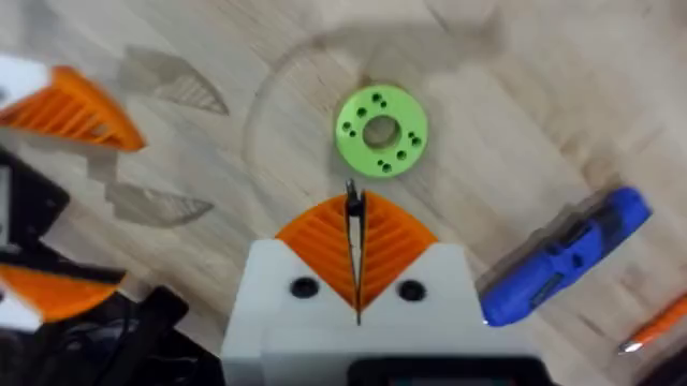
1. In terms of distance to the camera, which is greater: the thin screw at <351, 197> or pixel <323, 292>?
The thin screw at <351, 197>.
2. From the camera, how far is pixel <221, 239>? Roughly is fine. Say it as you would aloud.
Four hundred thirty-four millimetres.
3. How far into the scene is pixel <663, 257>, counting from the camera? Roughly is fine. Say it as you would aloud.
Four hundred fifty-nine millimetres.
